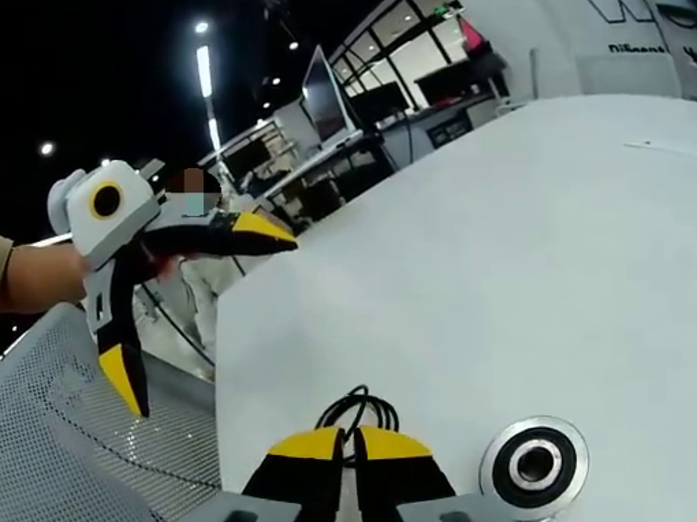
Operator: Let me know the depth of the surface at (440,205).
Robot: 33.0 centimeters
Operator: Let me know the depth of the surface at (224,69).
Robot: 257.0 centimeters
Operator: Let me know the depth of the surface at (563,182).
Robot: 23.5 centimeters
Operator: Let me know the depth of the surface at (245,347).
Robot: 27.4 centimeters
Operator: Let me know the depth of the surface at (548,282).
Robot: 15.3 centimeters
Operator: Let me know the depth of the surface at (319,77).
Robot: 61.6 centimeters
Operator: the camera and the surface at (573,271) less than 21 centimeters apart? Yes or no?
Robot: yes
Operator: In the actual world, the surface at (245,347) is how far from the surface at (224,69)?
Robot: 351.6 centimeters
